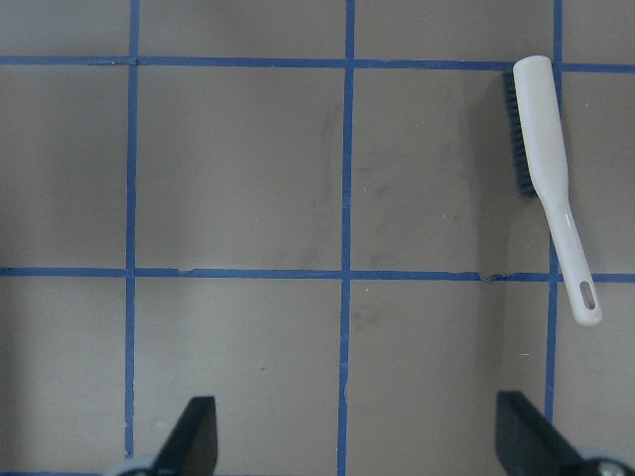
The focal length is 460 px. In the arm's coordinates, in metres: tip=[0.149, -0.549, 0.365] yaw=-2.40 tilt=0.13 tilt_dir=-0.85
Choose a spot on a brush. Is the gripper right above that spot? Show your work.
Brush: pixel (532, 103)
Going straight down, the gripper lands at: (330, 299)
Error right in the picture ≈ 0.208 m
Error up in the picture ≈ 0.204 m
Picture right, in the arm's axes = (cos(yaw), sin(yaw)) = (cos(-2.40), sin(-2.40)) = (-0.737, -0.675)
Picture up, in the arm's axes = (-sin(yaw), cos(yaw)) = (0.675, -0.737)
Move = error right * picture right + error up * picture up = 0.208 * (-0.737, -0.675) + 0.204 * (0.675, -0.737) = (-0.016, -0.291) m
Goal = tip + move = (0.149, -0.549) + (-0.016, -0.291) = (0.133, -0.840) m
Distance to move = sqrt((-0.016)^2 + (-0.291)^2) = 0.291 m
Lined up (within 0.02 m)? 0.291 >= 0.02, so no
